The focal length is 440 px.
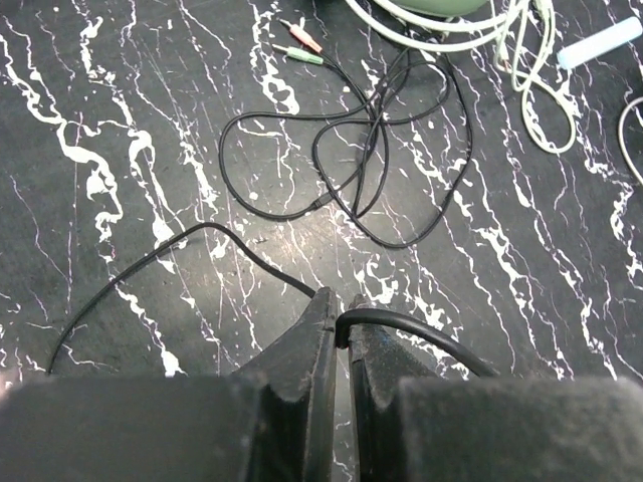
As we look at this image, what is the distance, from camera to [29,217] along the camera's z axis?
34.5 cm

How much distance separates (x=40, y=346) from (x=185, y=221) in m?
0.14

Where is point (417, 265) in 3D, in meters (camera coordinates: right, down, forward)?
(0.091, 0.023, 0.406)

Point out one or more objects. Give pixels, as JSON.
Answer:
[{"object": "thin black rubbery cord", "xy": [402, 326]}]

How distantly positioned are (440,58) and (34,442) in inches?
18.71

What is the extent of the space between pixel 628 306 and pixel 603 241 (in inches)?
3.04

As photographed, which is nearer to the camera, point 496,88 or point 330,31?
point 330,31

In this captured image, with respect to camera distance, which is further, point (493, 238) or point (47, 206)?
point (493, 238)

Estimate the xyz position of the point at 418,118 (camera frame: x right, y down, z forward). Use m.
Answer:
(0.096, -0.121, 0.424)

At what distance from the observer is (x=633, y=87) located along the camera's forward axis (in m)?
0.49

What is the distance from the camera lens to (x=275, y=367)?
8.1 centimetres

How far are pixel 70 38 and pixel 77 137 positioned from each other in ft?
0.27

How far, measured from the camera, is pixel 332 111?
407 mm

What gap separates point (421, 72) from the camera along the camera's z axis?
431 millimetres

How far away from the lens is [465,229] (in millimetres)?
421

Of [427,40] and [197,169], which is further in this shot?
[427,40]

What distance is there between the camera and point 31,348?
1.098 feet

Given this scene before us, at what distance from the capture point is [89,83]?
36.6 cm
